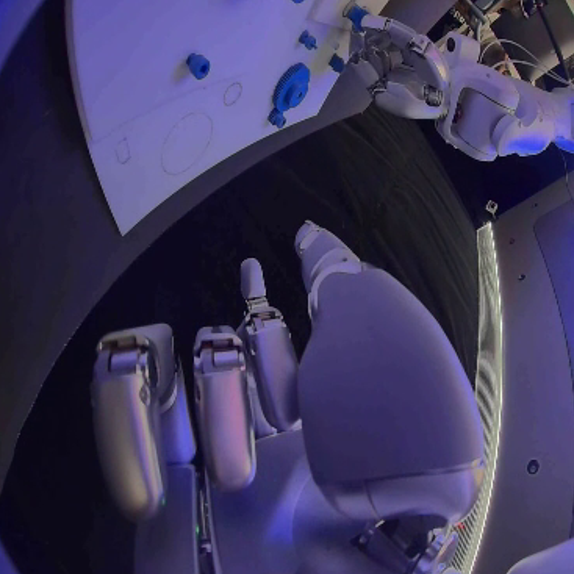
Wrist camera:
[request] What's the camera depth reading for the point at x=291, y=121? Answer in inches.
[reply] 13.3 inches.
[request] How much distance separates the camera from the point at x=139, y=169? Answer in inches.
[reply] 6.4 inches.
[request] Distance from camera: which is greater, the point at x=190, y=197 or the point at x=172, y=136?
[reply] The point at x=190, y=197.
[request] Ranking the point at x=312, y=71 and the point at x=180, y=147 by distance from the camera, which comes out farther?
[reply] The point at x=312, y=71.
[request] Need depth of the point at x=179, y=205 from the camera. Answer in inches.
[reply] 11.1 inches.
